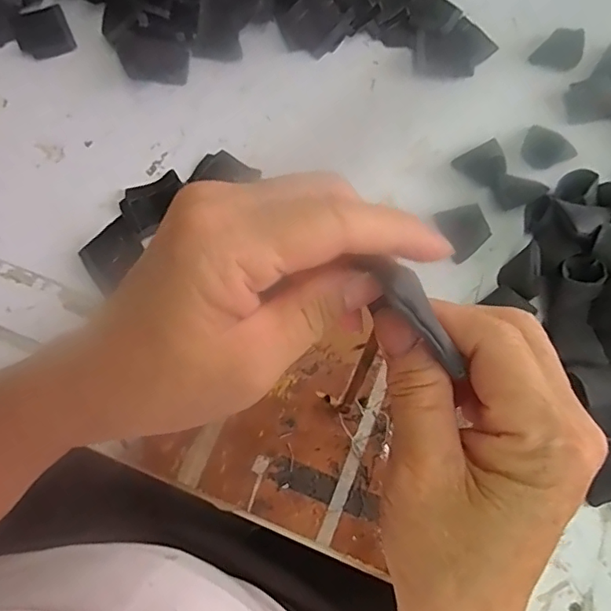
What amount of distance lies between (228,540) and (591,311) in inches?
13.66

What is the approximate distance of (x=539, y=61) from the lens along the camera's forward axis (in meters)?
0.48

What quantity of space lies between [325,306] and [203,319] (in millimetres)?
41

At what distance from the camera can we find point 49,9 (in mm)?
490

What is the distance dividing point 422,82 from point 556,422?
16.25 inches

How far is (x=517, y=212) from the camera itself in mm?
437

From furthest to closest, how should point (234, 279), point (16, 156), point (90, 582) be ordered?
point (16, 156) → point (90, 582) → point (234, 279)

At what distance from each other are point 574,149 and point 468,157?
0.306 feet

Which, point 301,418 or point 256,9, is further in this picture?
point 256,9

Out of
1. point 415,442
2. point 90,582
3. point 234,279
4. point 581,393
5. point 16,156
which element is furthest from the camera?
point 16,156

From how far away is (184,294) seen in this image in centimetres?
14.2

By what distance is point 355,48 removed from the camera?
19.33 inches

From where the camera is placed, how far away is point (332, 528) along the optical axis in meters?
0.35

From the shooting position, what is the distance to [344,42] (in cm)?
49.0

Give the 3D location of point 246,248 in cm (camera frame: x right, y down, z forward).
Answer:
(-1.5, -1.5, 13.9)

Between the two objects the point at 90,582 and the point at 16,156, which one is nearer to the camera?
the point at 90,582

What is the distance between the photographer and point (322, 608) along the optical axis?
40.4 centimetres

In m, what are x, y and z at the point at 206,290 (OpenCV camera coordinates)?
(-0.027, -0.004, 0.143)

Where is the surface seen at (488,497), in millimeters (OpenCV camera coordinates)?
(52, 54, 150)

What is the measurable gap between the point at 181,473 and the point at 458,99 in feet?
1.28

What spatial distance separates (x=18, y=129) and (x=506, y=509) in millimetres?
479

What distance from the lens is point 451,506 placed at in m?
0.15
